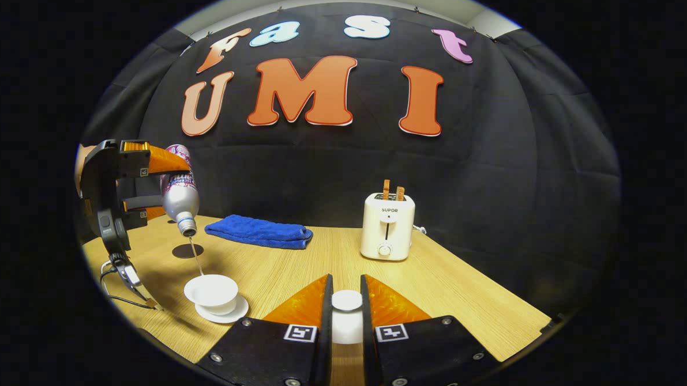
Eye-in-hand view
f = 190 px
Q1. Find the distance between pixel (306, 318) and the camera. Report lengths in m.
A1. ~0.082 m

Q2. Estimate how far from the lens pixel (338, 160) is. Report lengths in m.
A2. ~0.633 m

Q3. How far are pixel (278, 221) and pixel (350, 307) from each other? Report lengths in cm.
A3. ~64.8 cm

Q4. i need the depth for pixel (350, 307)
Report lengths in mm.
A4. ~102 mm

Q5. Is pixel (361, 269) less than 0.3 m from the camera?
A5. No

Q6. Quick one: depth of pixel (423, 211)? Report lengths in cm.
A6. ~66.4 cm

